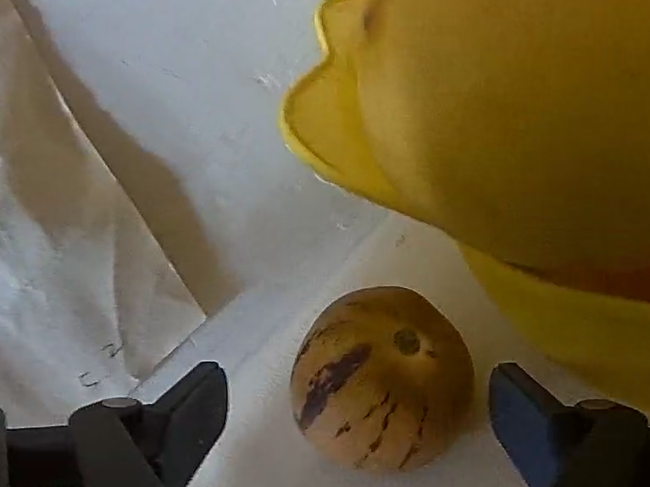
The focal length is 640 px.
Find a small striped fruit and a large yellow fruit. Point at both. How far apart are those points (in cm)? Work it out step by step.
Small striped fruit: at (381, 379), depth ≈ 15.0 cm
Large yellow fruit: at (562, 73), depth ≈ 5.8 cm
Difference across the image ≈ 5.4 cm
Depth difference = 15.0 - 5.8 = 9.2 cm
Distance = √(difference across the image² + depth difference²) = √(5.4² + 9.2²) = 10.7 cm
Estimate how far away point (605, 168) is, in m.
0.062
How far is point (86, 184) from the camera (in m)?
0.153
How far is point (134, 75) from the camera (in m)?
0.157
